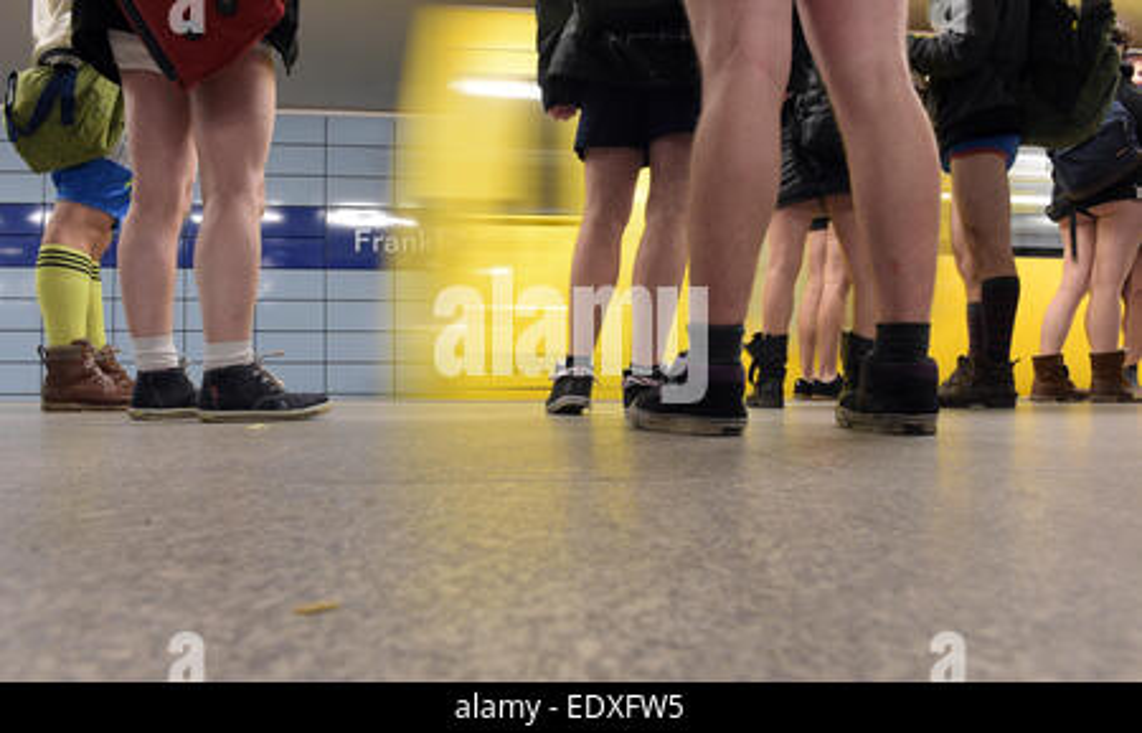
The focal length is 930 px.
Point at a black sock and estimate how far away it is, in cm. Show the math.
Position in the image: (998, 318)
Edges: (996, 361), (1003, 277)
Size in pixels = √((1003 − 996)² + (361 − 277)²) = 84 px
True size ≈ 21.1 cm
Depth = focal length × true size / size in pixels = 930 × 21.1 / 84 = 233.6 cm
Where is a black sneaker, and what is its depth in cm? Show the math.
Position in the image: (252, 396)
Edges: (199, 394), (328, 404)
Size in pixels = √((328 − 199)² + (404 − 394)²) = 129 px
True size ≈ 24.5 cm
Depth = focal length × true size / size in pixels = 930 × 24.5 / 129 = 176.6 cm
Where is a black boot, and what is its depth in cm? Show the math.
Position in the image: (767, 371)
Edges: (765, 407), (770, 336)
Size in pixels = √((770 − 765)² + (407 − 336)²) = 71 px
True size ≈ 20.4 cm
Depth = focal length × true size / size in pixels = 930 × 20.4 / 71 = 267.2 cm
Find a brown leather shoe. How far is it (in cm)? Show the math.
Position in the image: (77, 381)
Edges: (41, 356), (123, 409)
Size in pixels = √((123 − 41)² + (409 − 356)²) = 98 px
True size ≈ 24.6 cm
Depth = focal length × true size / size in pixels = 930 × 24.6 / 98 = 233.4 cm
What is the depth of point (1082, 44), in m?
2.27
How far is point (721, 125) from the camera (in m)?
1.43
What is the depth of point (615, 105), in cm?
200.0
